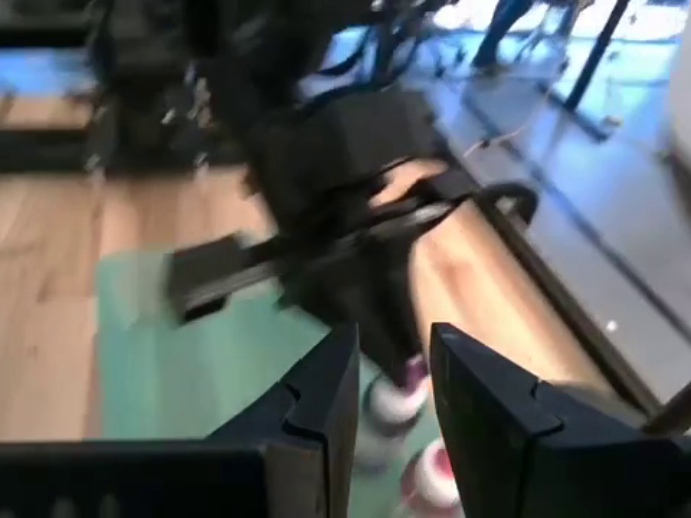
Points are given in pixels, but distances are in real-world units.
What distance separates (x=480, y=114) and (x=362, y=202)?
111.88 inches

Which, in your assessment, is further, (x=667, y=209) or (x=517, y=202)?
(x=667, y=209)

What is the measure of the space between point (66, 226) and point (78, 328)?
12.7cm

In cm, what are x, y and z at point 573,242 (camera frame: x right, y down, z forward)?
(100.8, -7.3, 203.9)

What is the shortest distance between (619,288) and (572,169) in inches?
35.02

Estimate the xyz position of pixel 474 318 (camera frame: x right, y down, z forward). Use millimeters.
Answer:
(120, 56, 433)

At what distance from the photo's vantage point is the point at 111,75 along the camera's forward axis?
43.6 cm

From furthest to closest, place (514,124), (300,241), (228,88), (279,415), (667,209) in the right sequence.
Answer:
1. (514,124)
2. (667,209)
3. (228,88)
4. (300,241)
5. (279,415)

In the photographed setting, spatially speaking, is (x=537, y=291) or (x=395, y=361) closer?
(x=395, y=361)

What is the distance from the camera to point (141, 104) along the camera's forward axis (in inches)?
18.95

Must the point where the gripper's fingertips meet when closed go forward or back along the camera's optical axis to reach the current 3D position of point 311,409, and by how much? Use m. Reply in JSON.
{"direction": "back", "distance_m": 0.043}

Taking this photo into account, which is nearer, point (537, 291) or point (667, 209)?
point (537, 291)

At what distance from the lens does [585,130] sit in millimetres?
2885

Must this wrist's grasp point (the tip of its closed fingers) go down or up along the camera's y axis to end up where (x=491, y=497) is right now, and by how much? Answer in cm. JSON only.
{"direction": "down", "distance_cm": 1.8}

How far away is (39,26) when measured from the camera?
63.0 cm

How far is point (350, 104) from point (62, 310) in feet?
1.02

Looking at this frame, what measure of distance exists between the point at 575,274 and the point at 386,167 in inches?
75.53

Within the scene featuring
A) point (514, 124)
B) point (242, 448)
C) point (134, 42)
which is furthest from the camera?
point (514, 124)

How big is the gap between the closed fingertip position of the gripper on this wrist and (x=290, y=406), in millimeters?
47

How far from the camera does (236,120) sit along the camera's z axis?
0.811ft

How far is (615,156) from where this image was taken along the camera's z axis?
8.791 ft

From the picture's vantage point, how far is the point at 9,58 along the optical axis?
667mm

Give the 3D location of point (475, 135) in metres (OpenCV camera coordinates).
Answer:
(0.732, -0.689, 2.609)

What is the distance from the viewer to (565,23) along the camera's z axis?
3466 mm

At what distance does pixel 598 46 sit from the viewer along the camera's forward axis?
109.82 inches

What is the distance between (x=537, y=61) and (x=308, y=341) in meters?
3.79

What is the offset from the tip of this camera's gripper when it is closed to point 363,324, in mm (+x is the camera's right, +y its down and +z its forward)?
(-4, 13, 122)
